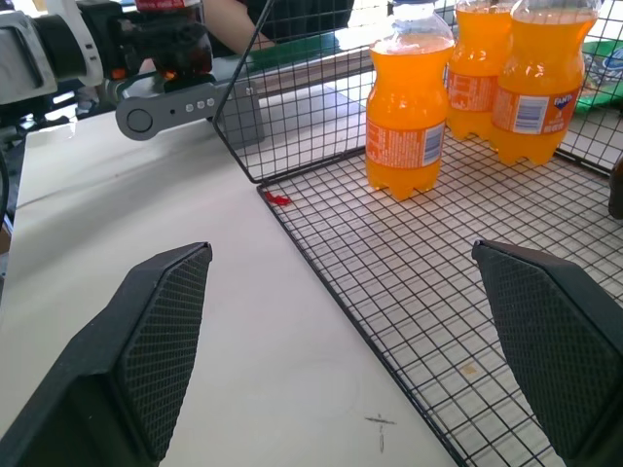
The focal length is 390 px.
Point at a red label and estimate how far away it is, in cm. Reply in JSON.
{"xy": [518, 112], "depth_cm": 31.4}
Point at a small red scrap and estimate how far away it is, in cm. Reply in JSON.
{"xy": [277, 199], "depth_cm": 34.1}
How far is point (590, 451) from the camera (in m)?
0.063
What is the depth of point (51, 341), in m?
0.242
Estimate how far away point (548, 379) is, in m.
0.072
